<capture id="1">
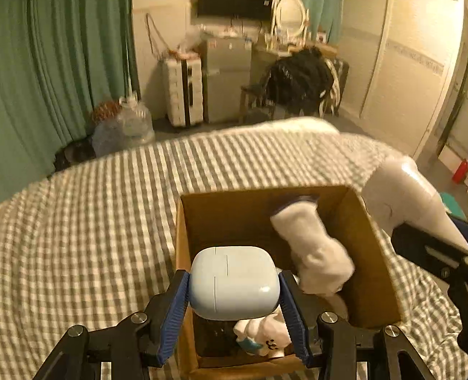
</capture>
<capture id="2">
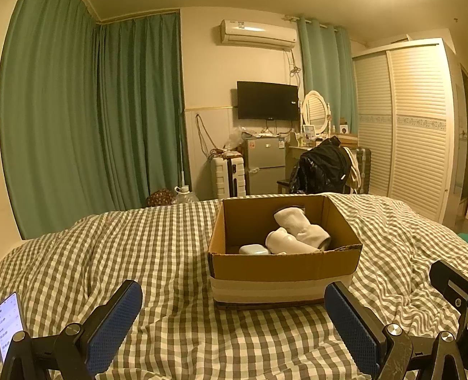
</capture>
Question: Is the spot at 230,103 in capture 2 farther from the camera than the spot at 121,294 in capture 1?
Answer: Yes

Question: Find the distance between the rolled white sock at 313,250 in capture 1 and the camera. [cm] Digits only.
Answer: 23.6

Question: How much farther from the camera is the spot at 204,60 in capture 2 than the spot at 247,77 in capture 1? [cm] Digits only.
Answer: 32.5

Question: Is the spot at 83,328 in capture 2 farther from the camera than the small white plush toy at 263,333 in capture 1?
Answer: No

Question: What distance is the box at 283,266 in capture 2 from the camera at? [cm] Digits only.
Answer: 26.8

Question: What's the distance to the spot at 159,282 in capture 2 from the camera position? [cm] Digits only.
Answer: 37.1

